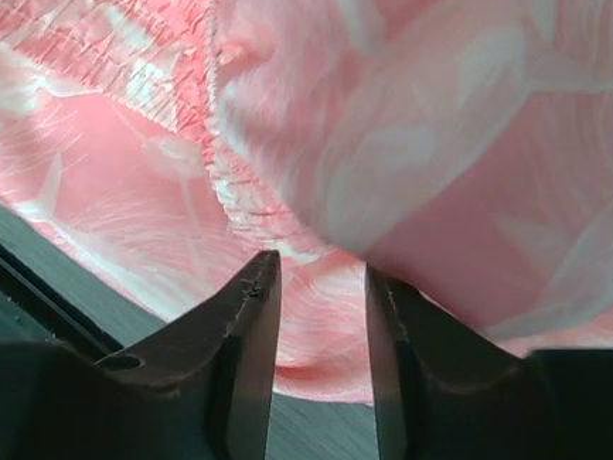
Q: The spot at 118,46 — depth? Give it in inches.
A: 7.5 inches.
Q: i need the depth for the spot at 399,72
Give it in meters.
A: Roughly 0.116 meters.
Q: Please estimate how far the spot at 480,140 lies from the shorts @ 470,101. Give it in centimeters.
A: That's roughly 0.9 centimeters.
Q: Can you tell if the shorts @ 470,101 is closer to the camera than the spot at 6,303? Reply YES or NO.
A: YES.
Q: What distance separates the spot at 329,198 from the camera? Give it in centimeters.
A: Estimated at 11.8 centimeters.
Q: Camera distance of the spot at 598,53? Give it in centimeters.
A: About 11.8 centimeters.
